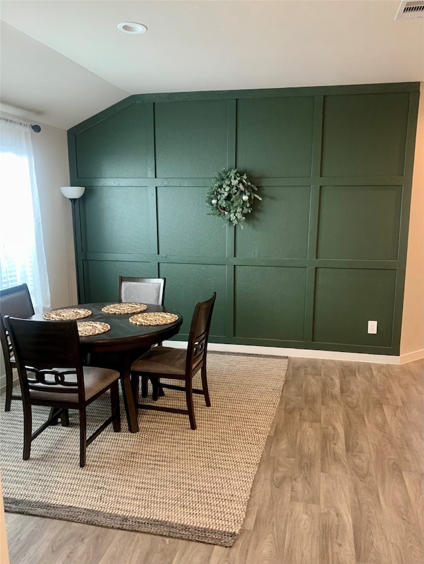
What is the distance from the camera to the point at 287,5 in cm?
229

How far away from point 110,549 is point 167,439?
877mm

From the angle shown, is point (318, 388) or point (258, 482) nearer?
point (258, 482)

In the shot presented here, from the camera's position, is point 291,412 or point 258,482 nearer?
point 258,482

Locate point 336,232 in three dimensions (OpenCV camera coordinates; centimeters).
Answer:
(118, -47, 398)

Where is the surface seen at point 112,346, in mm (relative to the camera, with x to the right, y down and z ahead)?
(-600, 389, 2545)

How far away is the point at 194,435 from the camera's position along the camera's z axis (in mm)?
2756

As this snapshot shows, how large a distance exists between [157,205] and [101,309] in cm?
150

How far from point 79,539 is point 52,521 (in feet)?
0.68

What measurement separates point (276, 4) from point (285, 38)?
1.59 ft

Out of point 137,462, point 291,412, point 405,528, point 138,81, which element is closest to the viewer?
point 405,528

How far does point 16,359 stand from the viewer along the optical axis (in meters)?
2.40

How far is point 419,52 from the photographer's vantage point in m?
2.96

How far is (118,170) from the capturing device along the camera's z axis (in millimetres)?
4383

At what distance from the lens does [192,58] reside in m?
3.13

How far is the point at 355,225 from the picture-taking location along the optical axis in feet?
12.9

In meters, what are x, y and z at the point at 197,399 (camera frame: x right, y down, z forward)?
(-0.11, 0.91, 3.26)

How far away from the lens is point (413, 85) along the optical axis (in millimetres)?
3643

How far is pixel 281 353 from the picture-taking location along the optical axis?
4.27m

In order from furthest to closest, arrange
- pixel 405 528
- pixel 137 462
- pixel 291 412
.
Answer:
pixel 291 412
pixel 137 462
pixel 405 528

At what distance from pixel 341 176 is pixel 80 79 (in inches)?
95.8

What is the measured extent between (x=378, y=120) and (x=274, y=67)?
1.11 m

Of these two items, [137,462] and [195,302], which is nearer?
[137,462]
